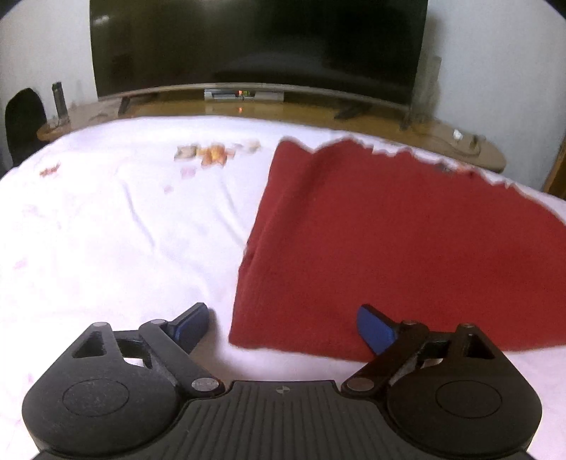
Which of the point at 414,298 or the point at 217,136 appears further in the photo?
the point at 217,136

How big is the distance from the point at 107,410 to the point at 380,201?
227 mm

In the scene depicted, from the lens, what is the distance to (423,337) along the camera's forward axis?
0.085 meters

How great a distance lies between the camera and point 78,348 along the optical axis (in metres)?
0.066

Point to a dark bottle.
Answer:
[59,103]

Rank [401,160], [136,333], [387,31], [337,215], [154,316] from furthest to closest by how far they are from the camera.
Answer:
[387,31], [401,160], [337,215], [154,316], [136,333]

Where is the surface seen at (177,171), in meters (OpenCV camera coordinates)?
(-0.112, -0.076, 0.256)

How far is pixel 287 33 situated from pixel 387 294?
750 millimetres

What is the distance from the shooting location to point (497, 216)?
0.221m

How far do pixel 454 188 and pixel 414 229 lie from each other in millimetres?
116

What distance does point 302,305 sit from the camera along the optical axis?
0.466 ft

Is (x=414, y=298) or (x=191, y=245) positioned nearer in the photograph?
(x=414, y=298)

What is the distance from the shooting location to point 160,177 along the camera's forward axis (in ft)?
0.802

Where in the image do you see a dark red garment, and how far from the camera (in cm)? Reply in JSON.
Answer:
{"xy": [406, 243], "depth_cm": 18.1}

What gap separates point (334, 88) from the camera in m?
0.664

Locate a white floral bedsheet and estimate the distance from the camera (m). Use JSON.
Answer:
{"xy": [117, 230], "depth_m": 0.181}

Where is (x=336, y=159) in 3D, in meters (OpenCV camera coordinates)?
(0.053, -0.085, 0.254)

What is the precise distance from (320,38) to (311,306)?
74.3 cm

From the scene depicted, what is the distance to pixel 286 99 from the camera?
0.731m

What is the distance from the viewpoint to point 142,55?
63.2 centimetres
